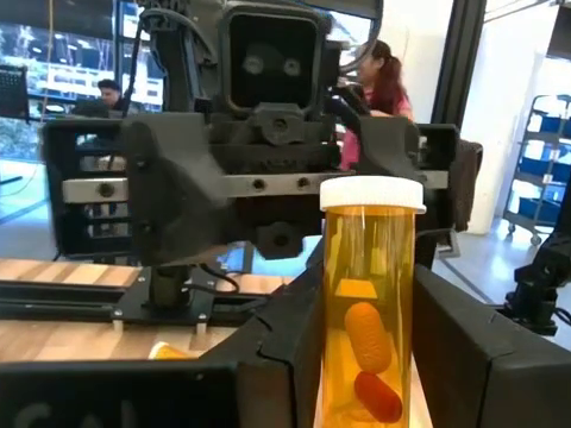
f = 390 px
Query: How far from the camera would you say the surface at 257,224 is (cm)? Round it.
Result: Approximately 18 centimetres
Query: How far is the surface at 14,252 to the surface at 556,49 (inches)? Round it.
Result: Approximately 214 inches
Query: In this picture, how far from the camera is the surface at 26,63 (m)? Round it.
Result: Approximately 3.70 metres
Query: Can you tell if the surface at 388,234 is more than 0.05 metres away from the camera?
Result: Yes
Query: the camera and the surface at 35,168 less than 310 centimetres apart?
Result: No
